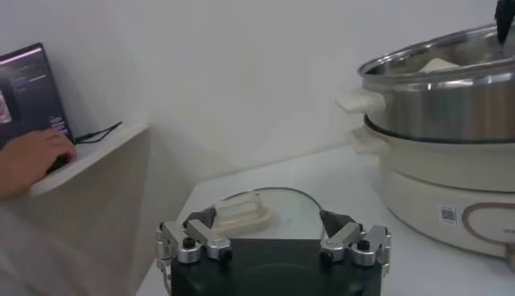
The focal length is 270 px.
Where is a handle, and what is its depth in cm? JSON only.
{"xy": [364, 100], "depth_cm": 32.2}
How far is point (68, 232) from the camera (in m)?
0.845
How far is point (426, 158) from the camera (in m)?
0.290
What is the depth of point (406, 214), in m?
0.355
